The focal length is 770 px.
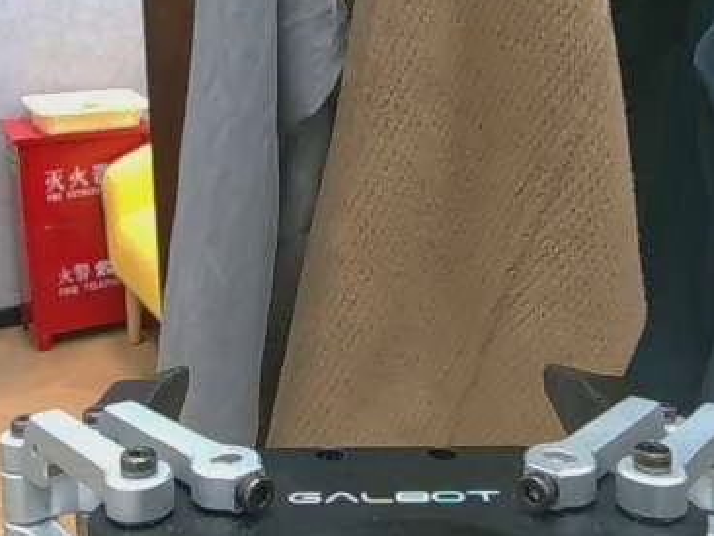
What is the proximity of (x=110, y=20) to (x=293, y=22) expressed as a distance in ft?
6.276

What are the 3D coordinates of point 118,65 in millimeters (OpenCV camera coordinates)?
(-660, -560, 2062)

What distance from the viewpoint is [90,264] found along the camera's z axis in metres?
1.974

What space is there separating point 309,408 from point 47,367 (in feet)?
5.811

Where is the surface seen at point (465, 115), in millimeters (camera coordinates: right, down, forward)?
(46, -64, 323)

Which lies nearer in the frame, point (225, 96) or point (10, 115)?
point (225, 96)

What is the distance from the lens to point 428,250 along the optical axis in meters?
0.340

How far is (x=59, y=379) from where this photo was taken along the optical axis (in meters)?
1.870

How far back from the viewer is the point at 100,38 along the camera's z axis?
201.6cm

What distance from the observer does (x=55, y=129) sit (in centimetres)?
181.3

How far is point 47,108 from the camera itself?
1865 millimetres

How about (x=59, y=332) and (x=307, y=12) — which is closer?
(x=307, y=12)

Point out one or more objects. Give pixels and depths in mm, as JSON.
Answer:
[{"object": "red box", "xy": [73, 225], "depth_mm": 1915}]

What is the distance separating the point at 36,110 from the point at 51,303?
0.493m

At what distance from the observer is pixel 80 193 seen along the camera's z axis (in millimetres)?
1898

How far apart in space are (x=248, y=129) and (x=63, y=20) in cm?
190.3

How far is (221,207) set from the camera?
0.974ft
